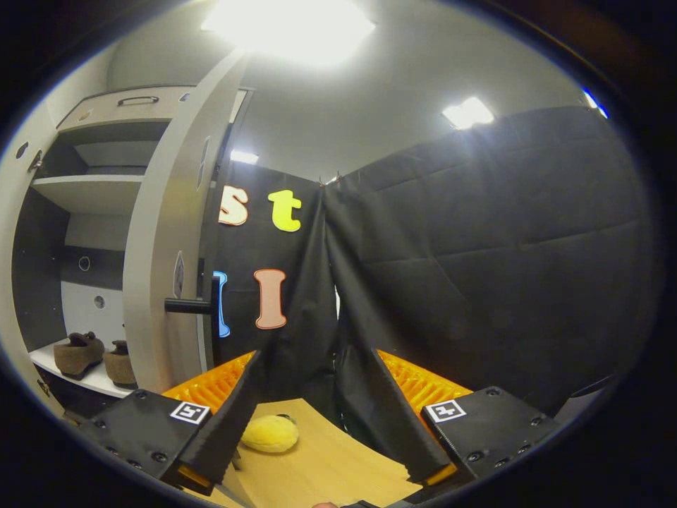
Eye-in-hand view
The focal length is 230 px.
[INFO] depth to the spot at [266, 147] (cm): 113.0
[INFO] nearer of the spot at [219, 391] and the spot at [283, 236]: spot at [219, 391]
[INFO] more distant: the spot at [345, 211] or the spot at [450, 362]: spot at [345, 211]
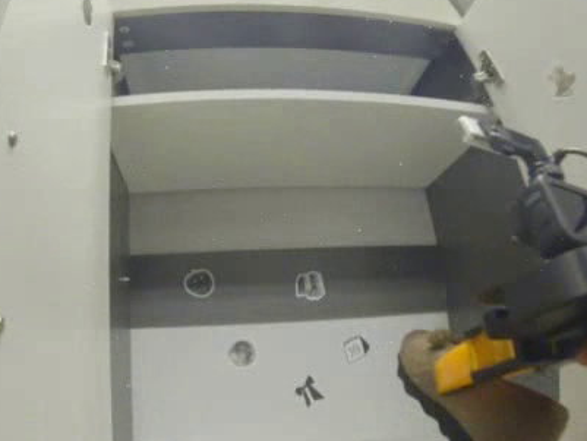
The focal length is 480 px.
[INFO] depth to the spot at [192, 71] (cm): 73.2
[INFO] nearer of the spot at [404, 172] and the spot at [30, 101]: spot at [30, 101]
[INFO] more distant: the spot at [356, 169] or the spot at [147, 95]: spot at [356, 169]
